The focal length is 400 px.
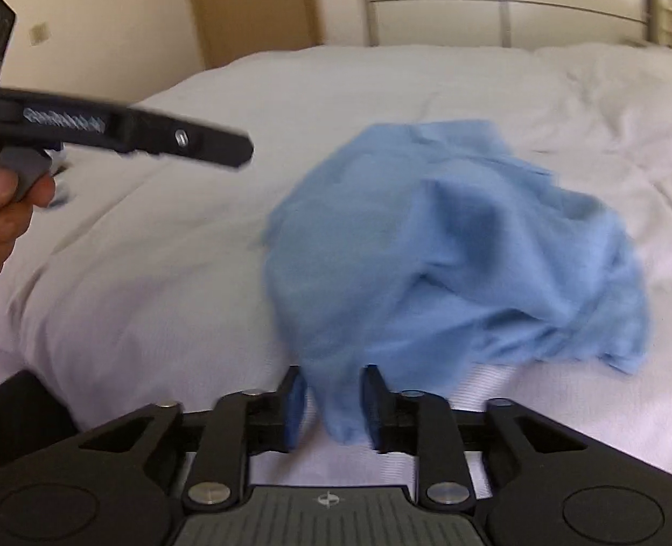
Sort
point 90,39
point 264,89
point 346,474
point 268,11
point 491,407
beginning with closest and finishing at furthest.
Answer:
1. point 491,407
2. point 346,474
3. point 264,89
4. point 90,39
5. point 268,11

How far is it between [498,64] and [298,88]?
47.9 centimetres

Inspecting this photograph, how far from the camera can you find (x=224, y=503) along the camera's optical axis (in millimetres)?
54

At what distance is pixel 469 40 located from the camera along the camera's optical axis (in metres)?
2.002

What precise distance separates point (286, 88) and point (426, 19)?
5.972ft

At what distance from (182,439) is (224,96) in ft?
2.571

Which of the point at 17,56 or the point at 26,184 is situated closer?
the point at 26,184

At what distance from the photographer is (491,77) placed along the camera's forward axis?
0.688 metres

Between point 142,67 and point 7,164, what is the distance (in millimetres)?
2732

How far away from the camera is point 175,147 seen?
0.189 metres

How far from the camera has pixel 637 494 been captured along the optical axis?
0.047m

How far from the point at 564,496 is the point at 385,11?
2.589 metres

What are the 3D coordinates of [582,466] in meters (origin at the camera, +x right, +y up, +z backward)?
(0.046, -0.035, -0.058)

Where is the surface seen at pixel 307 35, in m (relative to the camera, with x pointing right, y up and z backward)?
(-0.196, 1.739, -2.602)

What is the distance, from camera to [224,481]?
0.060m

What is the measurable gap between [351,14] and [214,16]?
115.8 cm

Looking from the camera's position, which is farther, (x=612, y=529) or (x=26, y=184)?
(x=26, y=184)

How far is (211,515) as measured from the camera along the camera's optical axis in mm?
51

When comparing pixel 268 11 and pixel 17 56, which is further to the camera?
pixel 268 11

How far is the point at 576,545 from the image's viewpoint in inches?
1.58

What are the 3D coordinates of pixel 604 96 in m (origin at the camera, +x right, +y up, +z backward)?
(0.452, 0.300, -0.522)

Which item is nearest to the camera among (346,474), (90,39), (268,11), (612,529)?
(612,529)

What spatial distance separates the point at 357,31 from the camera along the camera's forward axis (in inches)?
93.59
